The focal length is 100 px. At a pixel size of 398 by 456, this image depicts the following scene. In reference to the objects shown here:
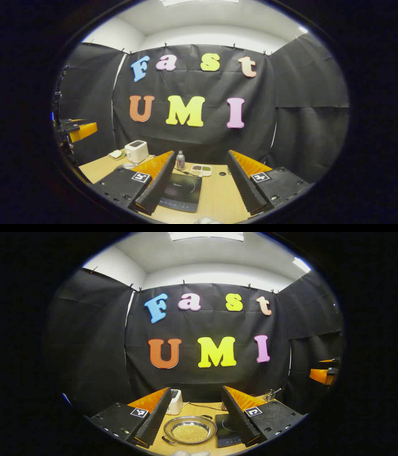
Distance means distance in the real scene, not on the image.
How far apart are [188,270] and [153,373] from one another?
138.4cm

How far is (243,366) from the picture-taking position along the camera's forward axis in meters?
0.783

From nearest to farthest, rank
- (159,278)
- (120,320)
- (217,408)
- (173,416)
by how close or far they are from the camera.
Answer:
(173,416), (217,408), (120,320), (159,278)

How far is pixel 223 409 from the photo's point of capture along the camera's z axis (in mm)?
564

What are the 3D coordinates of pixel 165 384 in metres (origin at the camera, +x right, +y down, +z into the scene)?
(-0.276, 0.381, 0.765)

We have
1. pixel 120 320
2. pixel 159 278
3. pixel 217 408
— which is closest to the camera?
pixel 217 408

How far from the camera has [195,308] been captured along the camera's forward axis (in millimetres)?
824

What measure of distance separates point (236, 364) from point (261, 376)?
1.037 ft

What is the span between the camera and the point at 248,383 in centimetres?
76.8

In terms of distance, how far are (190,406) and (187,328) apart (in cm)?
72.3

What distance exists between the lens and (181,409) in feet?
1.908

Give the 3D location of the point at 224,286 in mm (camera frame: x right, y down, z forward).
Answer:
(281, -705, 851)

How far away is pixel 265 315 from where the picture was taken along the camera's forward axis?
2.689 feet

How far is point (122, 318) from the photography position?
735mm

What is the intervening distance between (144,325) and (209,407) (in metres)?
0.960

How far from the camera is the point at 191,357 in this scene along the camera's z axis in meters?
0.788

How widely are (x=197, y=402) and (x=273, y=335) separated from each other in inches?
39.29

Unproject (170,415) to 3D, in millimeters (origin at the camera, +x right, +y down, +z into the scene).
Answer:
(-172, 499, 467)

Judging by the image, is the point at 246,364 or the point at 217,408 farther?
the point at 246,364

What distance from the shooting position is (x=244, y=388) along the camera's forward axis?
30.05 inches

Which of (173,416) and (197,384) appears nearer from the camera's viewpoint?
(173,416)

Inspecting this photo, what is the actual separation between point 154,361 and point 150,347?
13.0 cm

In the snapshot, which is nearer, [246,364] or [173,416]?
[173,416]
